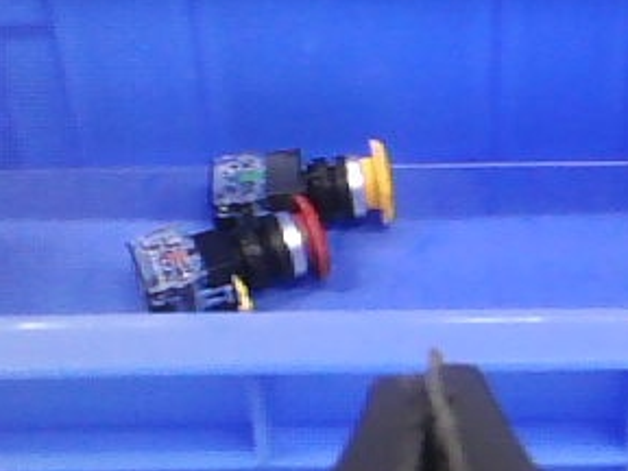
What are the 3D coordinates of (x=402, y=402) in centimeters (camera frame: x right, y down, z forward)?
(0.9, 1.6, 10.5)

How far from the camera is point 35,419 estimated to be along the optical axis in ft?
0.678

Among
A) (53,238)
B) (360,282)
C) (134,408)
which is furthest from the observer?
(53,238)

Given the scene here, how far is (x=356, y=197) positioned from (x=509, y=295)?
0.271 ft

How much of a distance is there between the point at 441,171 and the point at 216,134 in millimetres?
111

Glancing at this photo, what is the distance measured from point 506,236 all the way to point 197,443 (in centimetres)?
30.1

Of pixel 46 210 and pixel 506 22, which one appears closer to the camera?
pixel 506 22

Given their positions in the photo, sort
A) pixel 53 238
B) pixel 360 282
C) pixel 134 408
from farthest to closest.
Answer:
pixel 53 238, pixel 360 282, pixel 134 408

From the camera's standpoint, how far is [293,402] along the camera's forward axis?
0.198 metres

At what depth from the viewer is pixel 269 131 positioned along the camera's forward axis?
52.4 cm

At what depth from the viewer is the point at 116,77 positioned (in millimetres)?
510

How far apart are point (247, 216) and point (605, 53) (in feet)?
0.598

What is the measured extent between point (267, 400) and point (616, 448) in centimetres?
6.6

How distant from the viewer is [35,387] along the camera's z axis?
0.200 m

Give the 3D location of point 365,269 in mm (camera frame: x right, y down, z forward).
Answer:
(22, 15, 471)

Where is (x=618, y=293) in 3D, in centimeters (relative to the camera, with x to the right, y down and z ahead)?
(12.7, 2.4, 44.5)

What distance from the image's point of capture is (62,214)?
0.514 meters

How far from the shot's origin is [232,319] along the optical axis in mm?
195

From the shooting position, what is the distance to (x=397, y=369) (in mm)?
186

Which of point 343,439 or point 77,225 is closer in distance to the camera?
point 343,439

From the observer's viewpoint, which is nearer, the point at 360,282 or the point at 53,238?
the point at 360,282

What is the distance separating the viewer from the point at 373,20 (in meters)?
0.486

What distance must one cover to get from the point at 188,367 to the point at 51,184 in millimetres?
366
